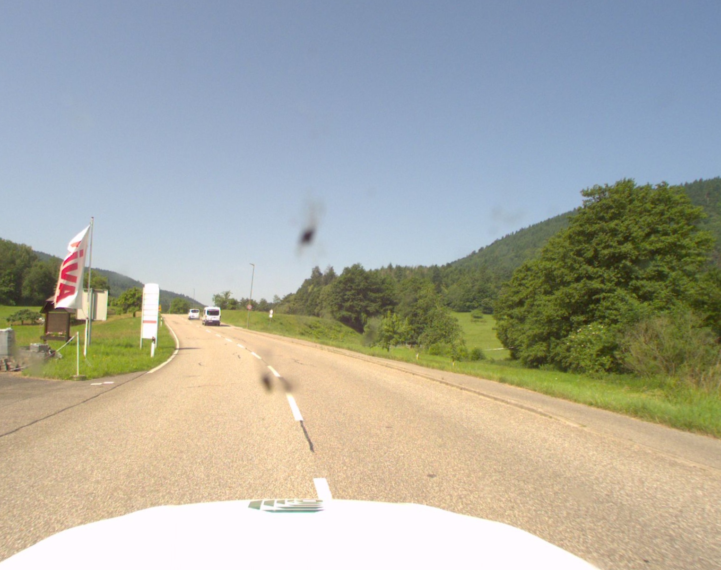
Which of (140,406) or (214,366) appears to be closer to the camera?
(140,406)

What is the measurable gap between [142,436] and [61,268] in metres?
13.3

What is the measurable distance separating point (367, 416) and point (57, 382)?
8794 millimetres

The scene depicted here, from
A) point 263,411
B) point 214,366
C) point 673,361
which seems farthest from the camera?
point 673,361

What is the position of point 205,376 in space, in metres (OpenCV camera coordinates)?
(-4.68, 2.67, 12.89)

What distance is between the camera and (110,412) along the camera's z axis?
7277mm

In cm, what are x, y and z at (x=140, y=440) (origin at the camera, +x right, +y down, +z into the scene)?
(-295, 204, 555)

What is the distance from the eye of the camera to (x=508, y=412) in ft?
26.9

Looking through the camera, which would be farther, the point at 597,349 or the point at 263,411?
the point at 597,349

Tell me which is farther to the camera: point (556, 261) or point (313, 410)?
point (556, 261)

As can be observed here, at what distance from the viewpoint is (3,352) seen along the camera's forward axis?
13836 millimetres

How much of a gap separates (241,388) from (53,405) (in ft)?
13.4

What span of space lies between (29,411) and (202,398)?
10.5ft

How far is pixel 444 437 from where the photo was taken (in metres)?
6.38

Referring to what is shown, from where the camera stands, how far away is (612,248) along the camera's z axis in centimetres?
4969

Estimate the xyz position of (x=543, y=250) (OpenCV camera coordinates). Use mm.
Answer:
(21606, -3786, 61995)

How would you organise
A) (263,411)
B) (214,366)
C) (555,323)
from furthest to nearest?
(555,323) → (214,366) → (263,411)

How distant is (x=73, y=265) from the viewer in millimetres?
16521

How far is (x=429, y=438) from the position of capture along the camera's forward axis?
6.24 meters

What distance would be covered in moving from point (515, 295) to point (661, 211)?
21328 millimetres

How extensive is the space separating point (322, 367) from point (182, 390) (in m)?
5.98

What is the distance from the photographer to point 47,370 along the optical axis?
1185 centimetres

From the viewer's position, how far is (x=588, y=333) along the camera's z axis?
158 feet
